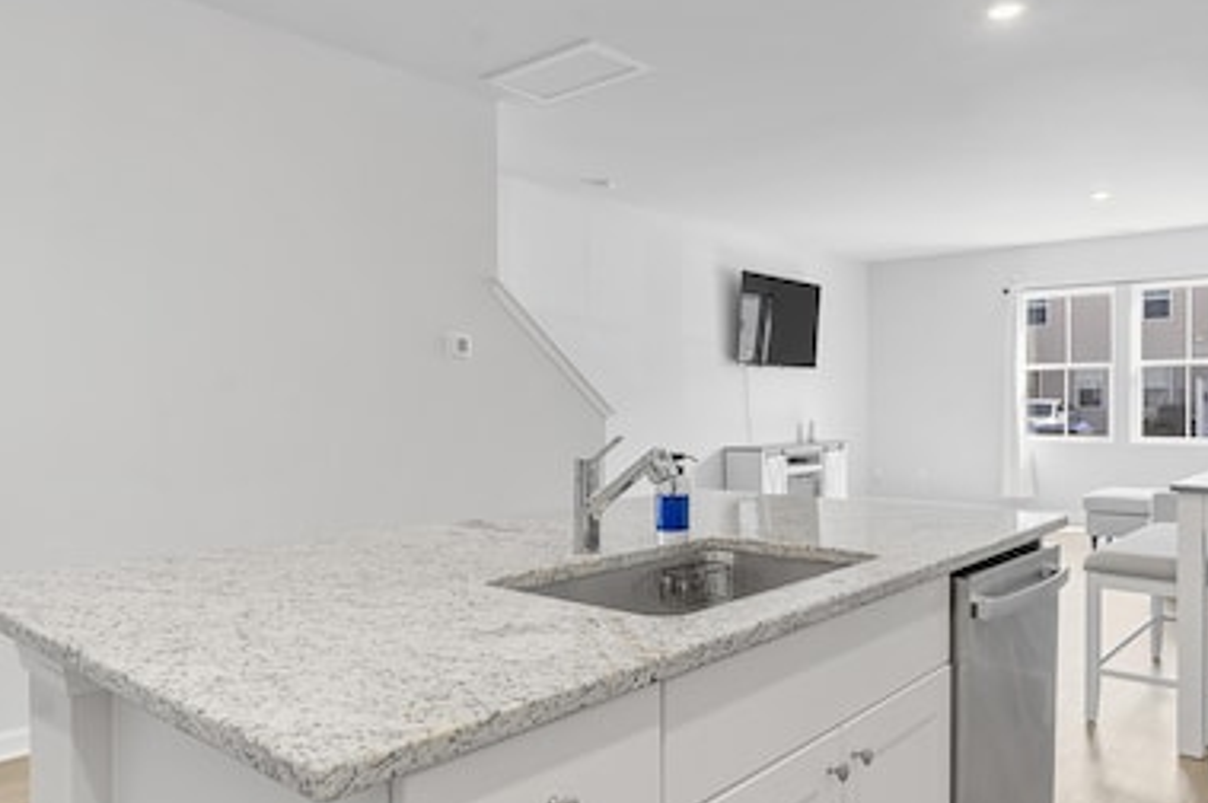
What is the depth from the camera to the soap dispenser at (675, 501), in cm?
213.1
